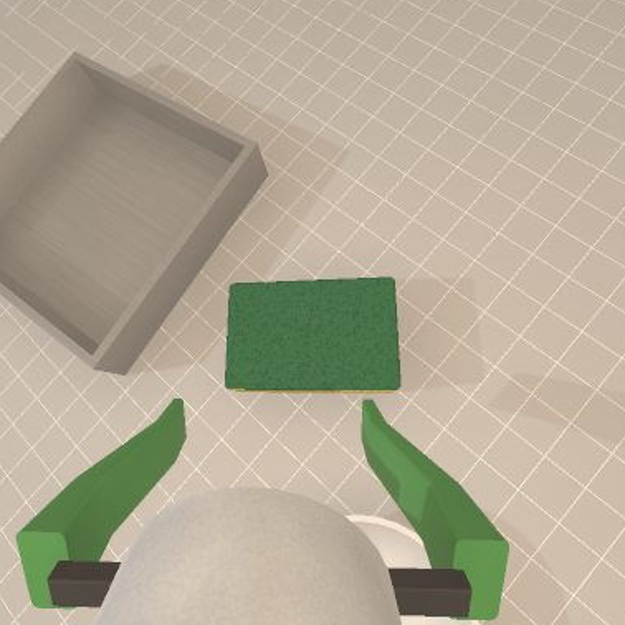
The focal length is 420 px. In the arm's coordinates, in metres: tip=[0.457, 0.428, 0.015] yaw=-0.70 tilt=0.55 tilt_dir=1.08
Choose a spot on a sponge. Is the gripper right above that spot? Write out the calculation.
Sponge: pixel (313, 336)
Spot straight below the gripper: (299, 418)
Gap right in the picture ≈ 0.012 m
Gap up in the picture ≈ 0.044 m
Picture right, in the arm's axes = (cos(yaw), sin(yaw)) = (cos(-0.70), sin(-0.70)) = (0.765, -0.644)
Picture up, in the arm's axes = (-sin(yaw), cos(yaw)) = (0.644, 0.765)
Move = gap right × picture right + gap up × picture up = 0.012 × (0.765, -0.644) + 0.044 × (0.644, 0.765) = (0.038, 0.026) m
New position = tip + move = (0.457, 0.428) + (0.038, 0.026) = (0.495, 0.454) m
Distance to move = √(0.038² + 0.026²) = 0.046 m
Lined up (within 0.02 m)? 0.046 ≥ 0.02, so no
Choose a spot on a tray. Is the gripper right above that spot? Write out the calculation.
Tray: pixel (101, 210)
Spot straight below the gripper: (299, 418)
Gap right in the picture ≈ -0.148 m
Gap up in the picture ≈ 0.149 m
Picture right, in the arm's axes = (cos(yaw), sin(yaw)) = (cos(-0.70), sin(-0.70)) = (0.765, -0.644)
Picture up, in the arm's axes = (-sin(yaw), cos(yaw)) = (0.644, 0.765)
Move = gap right × picture right + gap up × picture up = -0.148 × (0.765, -0.644) + 0.149 × (0.644, 0.765) = (-0.017, 0.209) m
New position = tip + move = (0.457, 0.428) + (-0.017, 0.209) = (0.440, 0.637) m
Distance to move = √((-0.017)² + 0.209²) = 0.210 m
Lined up (within 0.02 m)? 0.210 ≥ 0.02, so no
